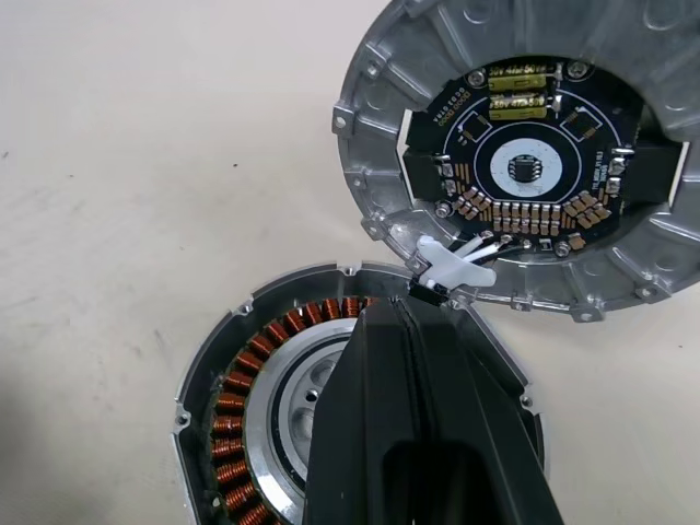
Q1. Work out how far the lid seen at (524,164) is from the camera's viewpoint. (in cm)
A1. 10.0 cm

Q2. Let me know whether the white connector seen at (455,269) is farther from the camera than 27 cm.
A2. no

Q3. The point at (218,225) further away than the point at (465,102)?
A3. yes

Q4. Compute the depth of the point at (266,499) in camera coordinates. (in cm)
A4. 10.3 cm

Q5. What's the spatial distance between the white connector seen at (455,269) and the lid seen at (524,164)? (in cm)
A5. 3.6 cm

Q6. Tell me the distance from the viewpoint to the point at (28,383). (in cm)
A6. 13.8 cm

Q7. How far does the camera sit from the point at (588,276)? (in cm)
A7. 11.0 cm

